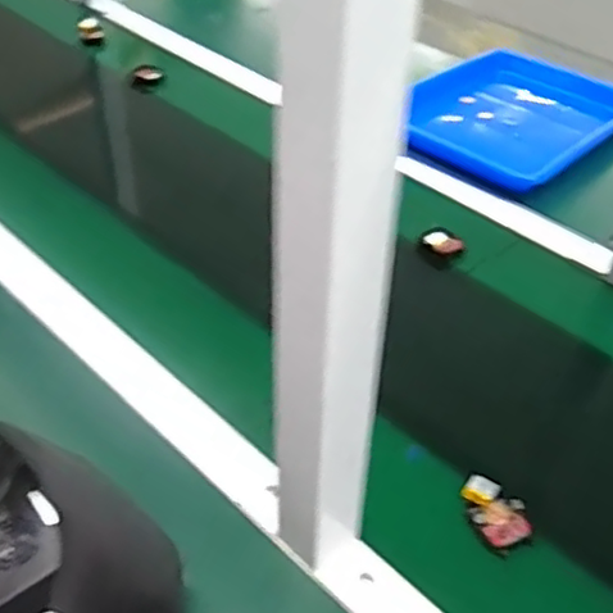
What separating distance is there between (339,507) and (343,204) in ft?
0.745

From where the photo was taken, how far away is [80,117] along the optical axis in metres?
1.879

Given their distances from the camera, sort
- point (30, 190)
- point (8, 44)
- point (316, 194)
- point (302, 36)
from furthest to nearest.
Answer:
point (8, 44) → point (30, 190) → point (316, 194) → point (302, 36)

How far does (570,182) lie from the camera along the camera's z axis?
0.963m

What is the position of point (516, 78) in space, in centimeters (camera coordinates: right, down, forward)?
(30.0, -32.5, 109.4)

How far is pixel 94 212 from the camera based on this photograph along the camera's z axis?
4.740 ft

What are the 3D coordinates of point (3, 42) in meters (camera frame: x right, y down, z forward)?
(-0.886, -0.772, 2.339)

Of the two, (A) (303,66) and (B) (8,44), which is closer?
(A) (303,66)

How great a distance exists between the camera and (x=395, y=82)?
313 mm

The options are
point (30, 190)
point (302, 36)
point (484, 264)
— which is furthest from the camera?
point (30, 190)

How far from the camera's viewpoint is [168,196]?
4.962ft

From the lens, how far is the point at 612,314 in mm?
760

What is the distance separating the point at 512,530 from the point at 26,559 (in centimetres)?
30.9

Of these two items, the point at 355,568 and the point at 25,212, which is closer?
the point at 355,568

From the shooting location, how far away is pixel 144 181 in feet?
4.920

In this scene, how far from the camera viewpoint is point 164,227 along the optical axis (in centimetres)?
154.5

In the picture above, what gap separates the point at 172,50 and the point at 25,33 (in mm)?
1232

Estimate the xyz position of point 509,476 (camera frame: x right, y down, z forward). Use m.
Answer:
(0.239, 0.200, 0.896)

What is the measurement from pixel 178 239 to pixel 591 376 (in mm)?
933

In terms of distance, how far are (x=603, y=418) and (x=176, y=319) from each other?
0.952 m

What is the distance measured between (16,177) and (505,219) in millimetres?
905

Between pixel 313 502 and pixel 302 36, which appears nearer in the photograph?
pixel 302 36

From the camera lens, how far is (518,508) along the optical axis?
0.540m
